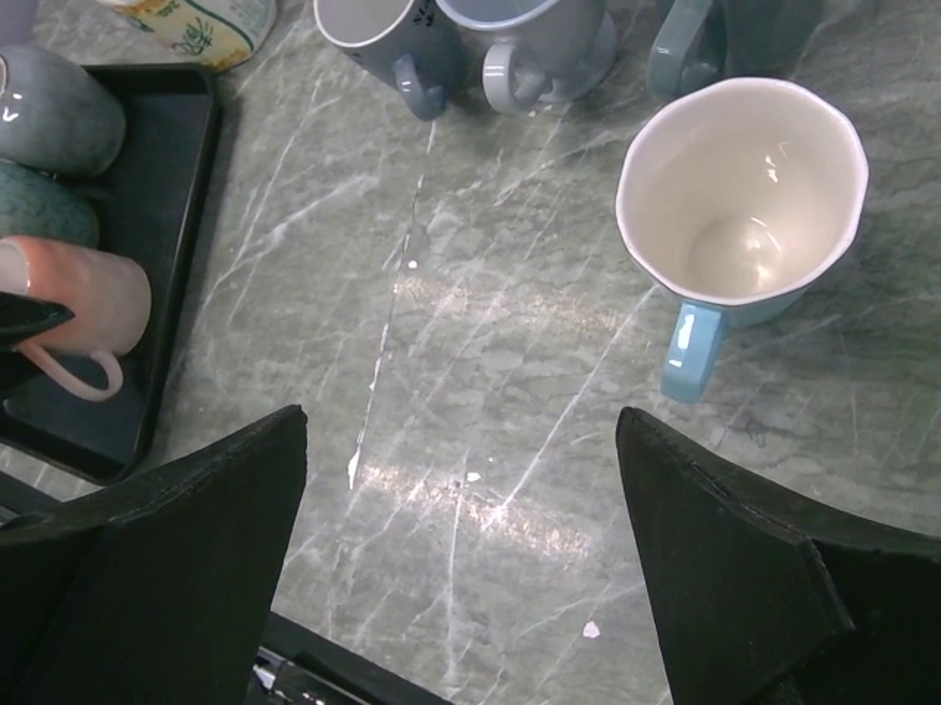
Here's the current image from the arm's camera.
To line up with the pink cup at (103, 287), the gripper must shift left.
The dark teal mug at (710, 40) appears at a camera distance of 24.2 cm.
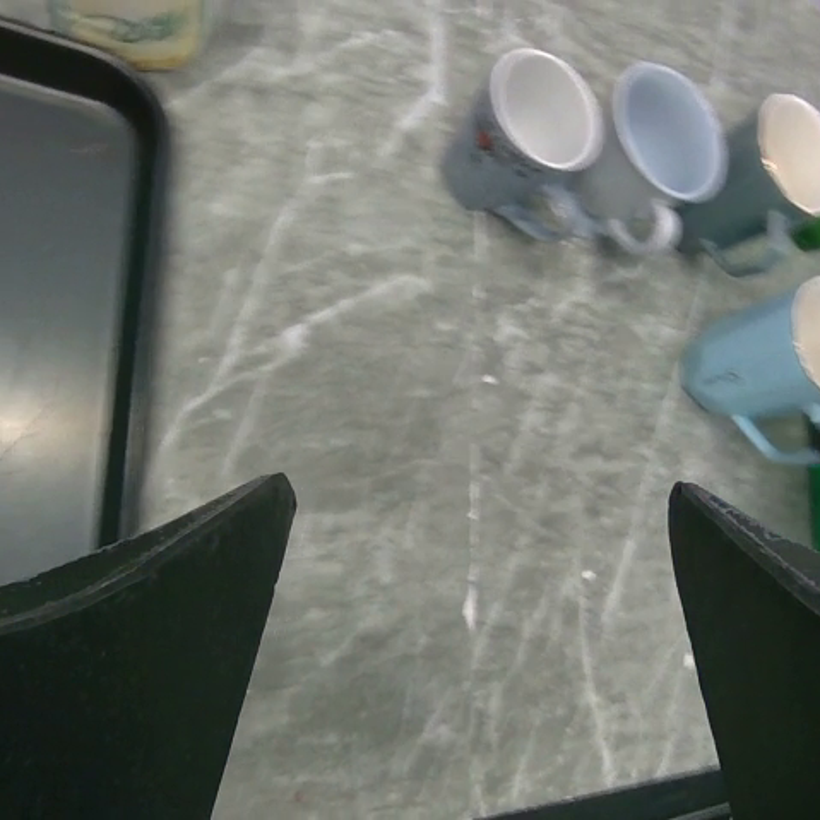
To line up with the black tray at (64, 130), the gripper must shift left.
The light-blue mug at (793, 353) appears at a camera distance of 40.7 cm.
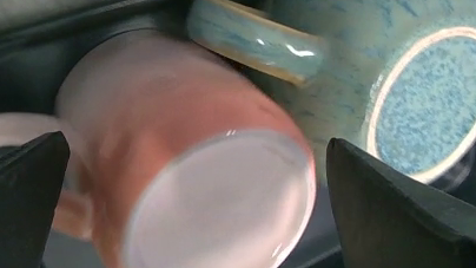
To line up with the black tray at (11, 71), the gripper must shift left.
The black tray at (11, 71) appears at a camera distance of 19.2 cm.
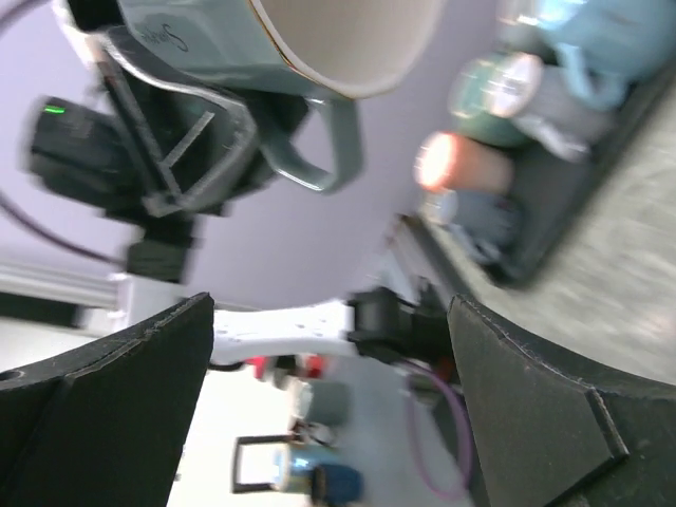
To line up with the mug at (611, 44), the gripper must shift right.
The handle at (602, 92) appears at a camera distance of 40.2 cm.
